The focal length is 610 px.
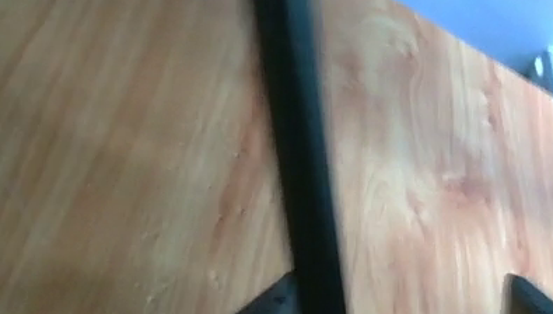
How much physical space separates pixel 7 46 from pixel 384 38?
231mm

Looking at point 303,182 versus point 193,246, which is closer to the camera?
point 303,182

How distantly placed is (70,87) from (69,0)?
2.03 inches

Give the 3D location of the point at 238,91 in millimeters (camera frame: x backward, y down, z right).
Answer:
(-324, -32, -17)

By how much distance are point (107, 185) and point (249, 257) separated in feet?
0.21

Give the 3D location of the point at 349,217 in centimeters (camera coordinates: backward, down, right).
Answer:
(-30.5, 3.1, 3.7)

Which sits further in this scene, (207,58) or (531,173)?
(531,173)

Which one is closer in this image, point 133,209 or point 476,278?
point 133,209

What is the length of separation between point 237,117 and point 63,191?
0.09 meters

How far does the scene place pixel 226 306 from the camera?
9.78 inches

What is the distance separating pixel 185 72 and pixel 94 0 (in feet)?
0.17

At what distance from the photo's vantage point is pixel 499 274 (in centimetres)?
33.3

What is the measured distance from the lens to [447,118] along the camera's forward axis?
39.9 centimetres

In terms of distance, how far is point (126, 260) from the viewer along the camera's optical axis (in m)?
0.24

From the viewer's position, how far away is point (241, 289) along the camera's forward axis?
0.26 metres

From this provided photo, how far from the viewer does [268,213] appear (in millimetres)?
285

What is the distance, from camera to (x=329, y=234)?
0.243ft

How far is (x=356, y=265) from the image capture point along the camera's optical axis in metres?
0.29

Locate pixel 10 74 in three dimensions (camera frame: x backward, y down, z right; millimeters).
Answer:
(-270, -31, -102)

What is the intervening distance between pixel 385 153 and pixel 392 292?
0.09 meters

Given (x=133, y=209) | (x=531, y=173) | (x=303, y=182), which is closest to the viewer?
(x=303, y=182)

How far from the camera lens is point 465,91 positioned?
1.413 feet

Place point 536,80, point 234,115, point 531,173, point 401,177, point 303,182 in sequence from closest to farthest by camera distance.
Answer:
point 303,182, point 234,115, point 401,177, point 531,173, point 536,80
